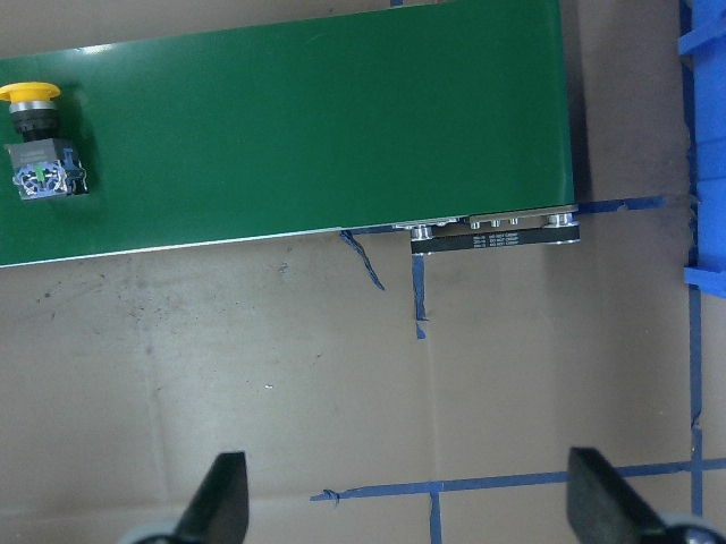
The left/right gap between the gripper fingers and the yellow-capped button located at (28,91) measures 25 cm to the left.
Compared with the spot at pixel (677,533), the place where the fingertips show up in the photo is higher.
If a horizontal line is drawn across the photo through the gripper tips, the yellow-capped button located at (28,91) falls above it.
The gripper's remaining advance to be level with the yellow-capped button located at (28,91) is 22 cm.
